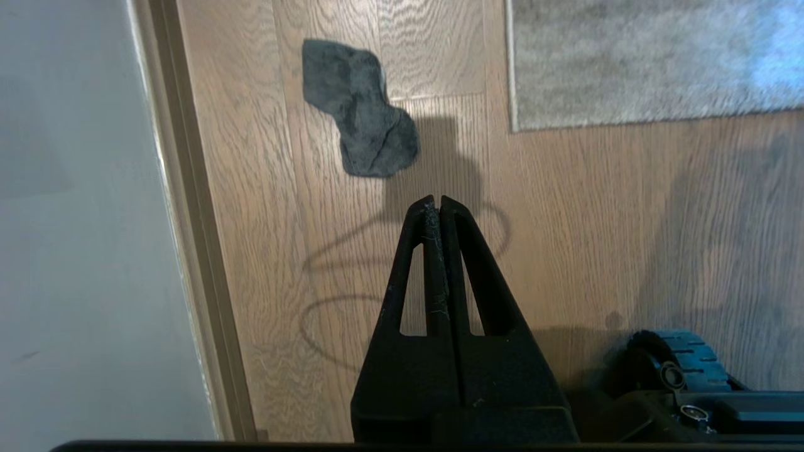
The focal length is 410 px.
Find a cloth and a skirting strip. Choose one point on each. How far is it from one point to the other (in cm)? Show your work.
Cloth: pixel (360, 113), depth ≈ 45.3 cm
Skirting strip: pixel (188, 220), depth ≈ 49.3 cm
Offset in the image plane ≈ 24.2 cm
Depth offset = 49.3 - 45.3 = 4.0 cm
Straight-line distance = √(offset in the image plane² + depth offset²) = √(24.2² + 4.0²) = 24.5 cm
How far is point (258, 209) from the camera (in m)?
0.553
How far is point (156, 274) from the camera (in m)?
0.449
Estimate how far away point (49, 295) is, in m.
0.318
